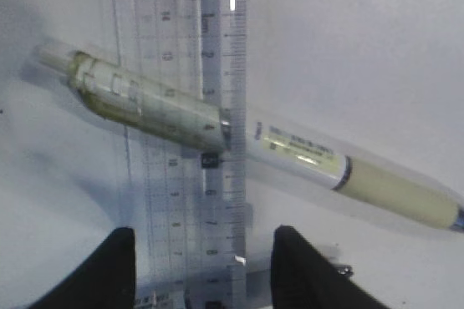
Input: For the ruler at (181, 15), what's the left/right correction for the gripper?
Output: 0.007 meters to the left
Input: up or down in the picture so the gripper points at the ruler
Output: Up
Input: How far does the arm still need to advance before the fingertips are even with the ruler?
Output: 0.019 meters
